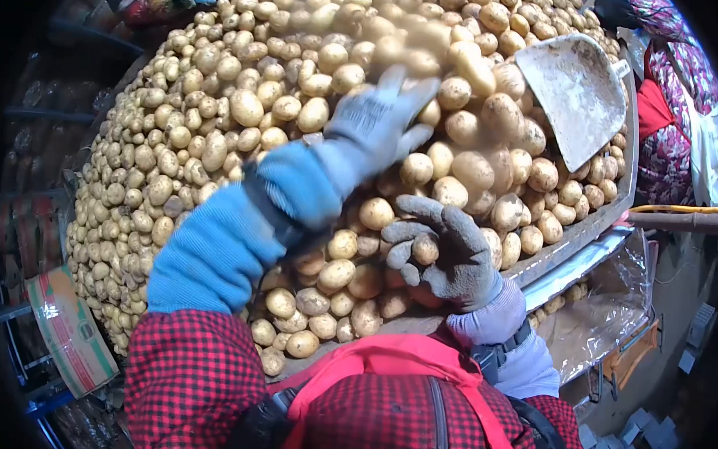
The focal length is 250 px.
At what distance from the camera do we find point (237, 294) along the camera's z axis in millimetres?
216

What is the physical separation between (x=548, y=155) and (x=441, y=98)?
0.701ft

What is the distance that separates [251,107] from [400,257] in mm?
306

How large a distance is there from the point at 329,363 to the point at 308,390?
2.9 cm

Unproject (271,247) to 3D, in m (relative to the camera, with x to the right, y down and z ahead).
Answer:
(-0.083, 0.022, 0.230)

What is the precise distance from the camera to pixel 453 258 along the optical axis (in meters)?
0.265

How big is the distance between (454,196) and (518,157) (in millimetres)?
118

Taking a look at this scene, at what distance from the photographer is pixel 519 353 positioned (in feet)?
0.838

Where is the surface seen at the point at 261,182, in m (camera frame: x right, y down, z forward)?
(-0.092, -0.039, 0.221)

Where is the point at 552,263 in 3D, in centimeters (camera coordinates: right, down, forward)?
(30.9, 5.8, 31.1)

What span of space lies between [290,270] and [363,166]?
8.15 inches

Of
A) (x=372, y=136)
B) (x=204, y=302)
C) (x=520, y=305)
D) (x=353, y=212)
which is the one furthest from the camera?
(x=353, y=212)

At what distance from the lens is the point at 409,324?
1.142 feet

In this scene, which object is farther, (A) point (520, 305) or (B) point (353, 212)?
(B) point (353, 212)

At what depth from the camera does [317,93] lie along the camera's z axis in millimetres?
332

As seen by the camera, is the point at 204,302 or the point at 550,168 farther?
the point at 550,168

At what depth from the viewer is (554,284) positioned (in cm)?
33.1

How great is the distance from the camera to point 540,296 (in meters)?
0.337

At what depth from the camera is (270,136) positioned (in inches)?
13.34

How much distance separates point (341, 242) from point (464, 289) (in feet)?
0.560

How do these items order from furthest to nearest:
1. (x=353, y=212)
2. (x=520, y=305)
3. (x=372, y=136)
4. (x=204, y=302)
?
(x=353, y=212)
(x=520, y=305)
(x=372, y=136)
(x=204, y=302)

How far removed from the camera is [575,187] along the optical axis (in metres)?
0.303
